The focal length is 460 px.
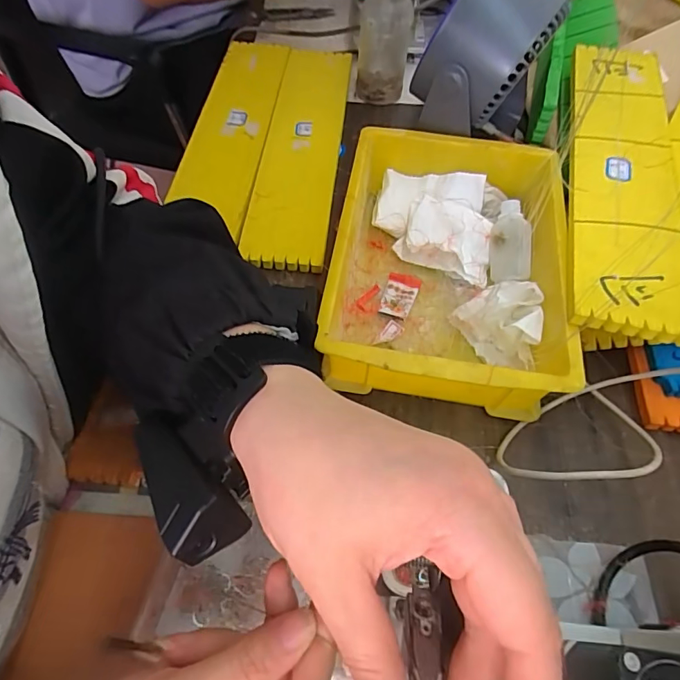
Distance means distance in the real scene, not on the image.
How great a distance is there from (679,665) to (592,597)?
11.3 centimetres

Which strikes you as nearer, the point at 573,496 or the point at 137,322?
the point at 137,322

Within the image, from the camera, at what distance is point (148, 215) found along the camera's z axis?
270mm

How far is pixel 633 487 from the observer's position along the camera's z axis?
0.341 metres

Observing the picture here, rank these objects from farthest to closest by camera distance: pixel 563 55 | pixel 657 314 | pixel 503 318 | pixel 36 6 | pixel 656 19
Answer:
1. pixel 36 6
2. pixel 656 19
3. pixel 563 55
4. pixel 503 318
5. pixel 657 314

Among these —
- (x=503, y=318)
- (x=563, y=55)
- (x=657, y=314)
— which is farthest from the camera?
(x=563, y=55)

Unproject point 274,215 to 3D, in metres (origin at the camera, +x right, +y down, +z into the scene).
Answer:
(-0.064, -0.122, 0.451)

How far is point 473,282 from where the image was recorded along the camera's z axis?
423mm

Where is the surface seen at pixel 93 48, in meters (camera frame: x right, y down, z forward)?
(-0.374, -0.444, 0.695)

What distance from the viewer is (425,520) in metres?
0.143

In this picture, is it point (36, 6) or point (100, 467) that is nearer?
point (100, 467)

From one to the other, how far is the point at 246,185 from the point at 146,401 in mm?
311

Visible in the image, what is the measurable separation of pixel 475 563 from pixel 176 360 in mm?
138

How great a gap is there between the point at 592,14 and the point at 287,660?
0.725 meters

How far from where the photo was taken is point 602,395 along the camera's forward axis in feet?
1.188

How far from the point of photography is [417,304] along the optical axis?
0.409 m

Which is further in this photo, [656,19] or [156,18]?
[156,18]

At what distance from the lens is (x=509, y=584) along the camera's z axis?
0.137m

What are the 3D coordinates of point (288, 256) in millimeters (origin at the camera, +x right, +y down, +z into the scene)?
(-48, -78, 430)

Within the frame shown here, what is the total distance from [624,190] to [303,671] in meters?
0.404

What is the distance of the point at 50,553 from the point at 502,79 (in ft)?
1.689

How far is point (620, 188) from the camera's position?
1.251 ft

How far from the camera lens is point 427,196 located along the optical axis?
0.424 m
